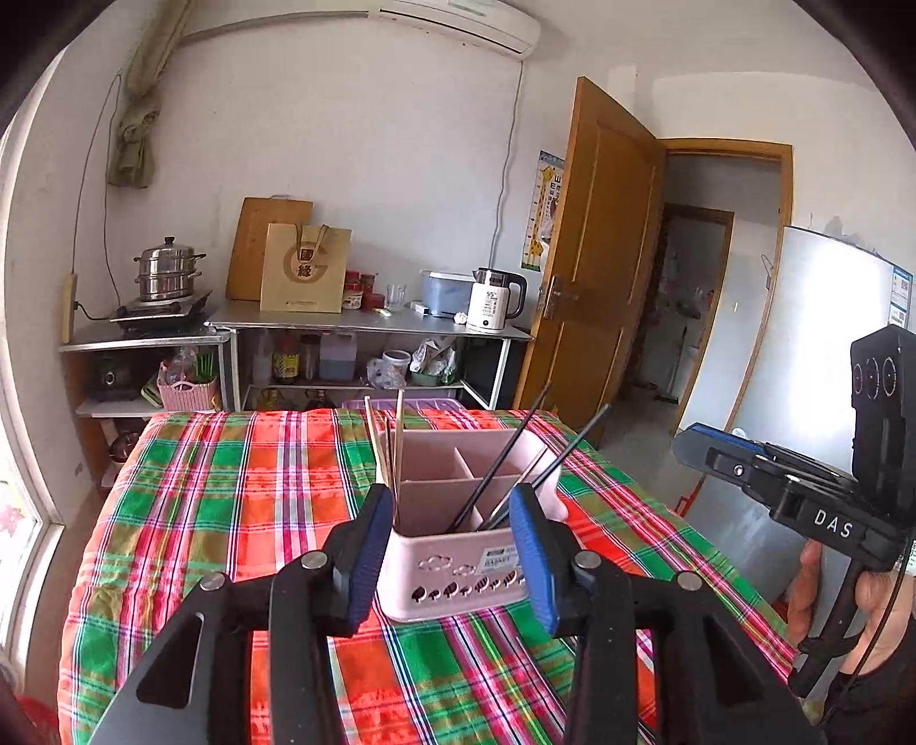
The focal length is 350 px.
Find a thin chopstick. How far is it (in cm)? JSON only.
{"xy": [501, 459], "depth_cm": 27.7}
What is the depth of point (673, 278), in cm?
303.5
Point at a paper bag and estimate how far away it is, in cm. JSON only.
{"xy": [303, 257], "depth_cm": 108.4}
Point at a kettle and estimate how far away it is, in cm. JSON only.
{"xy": [488, 314], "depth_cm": 127.5}
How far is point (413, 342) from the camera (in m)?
1.64
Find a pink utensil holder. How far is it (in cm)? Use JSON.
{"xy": [434, 575], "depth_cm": 24.7}
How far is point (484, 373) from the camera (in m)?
1.55
